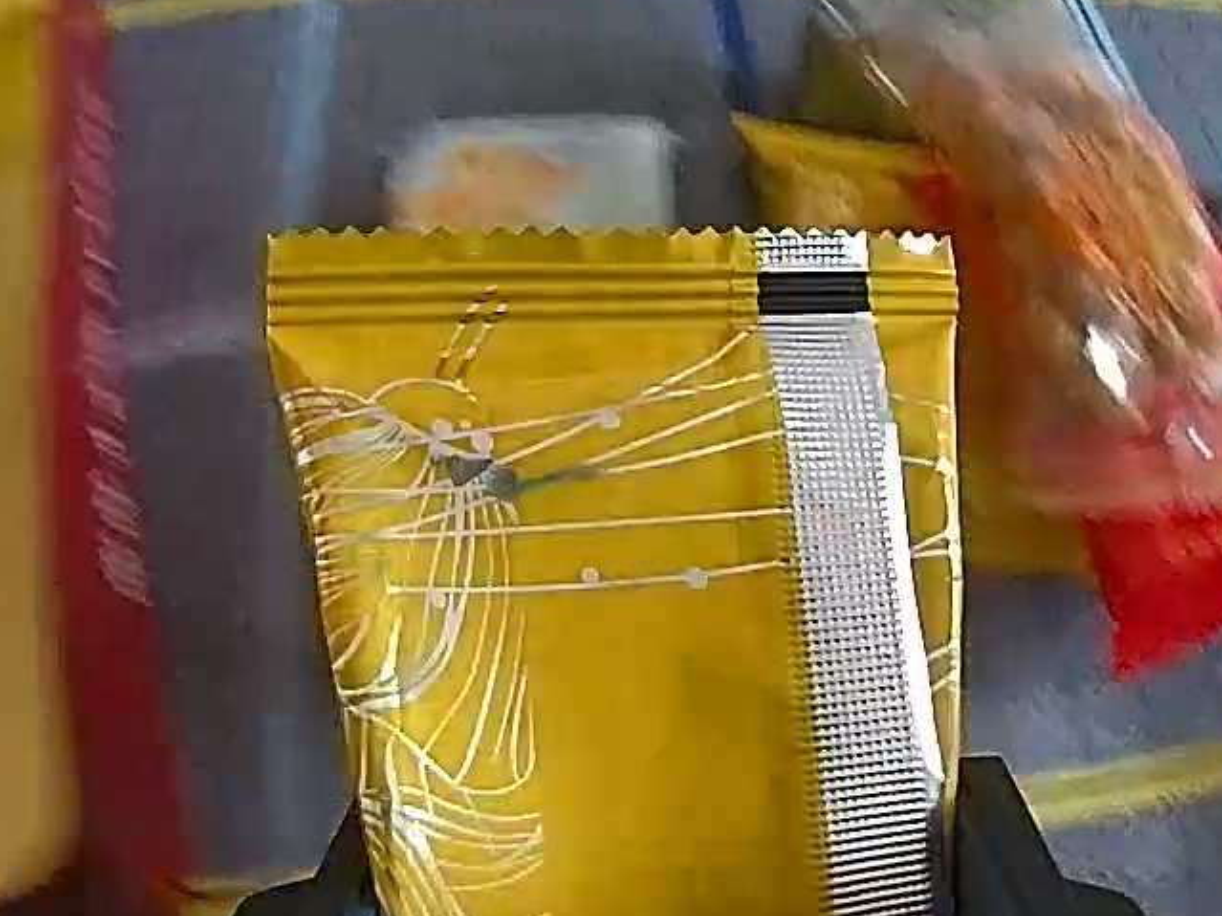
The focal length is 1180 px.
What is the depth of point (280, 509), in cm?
20.3
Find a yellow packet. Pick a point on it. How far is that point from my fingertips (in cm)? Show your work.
Where the fingertips would meet: at (689, 790), depth ≈ 13.1 cm
Yellow packet: at (626, 490), depth ≈ 10.7 cm
Forward = object depth - fingertip depth = 10.7 - 13.1 = -2.4 cm
Right of the fingertips ≈ -0.6 cm
Down from the fingertips ≈ -3.4 cm
Total distance = √(forward² + right² + down²) = √((-2.4)² + (-0.6)² + (-3.4)²) = 4.2 cm
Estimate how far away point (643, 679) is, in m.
0.104
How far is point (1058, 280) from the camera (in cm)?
18.6
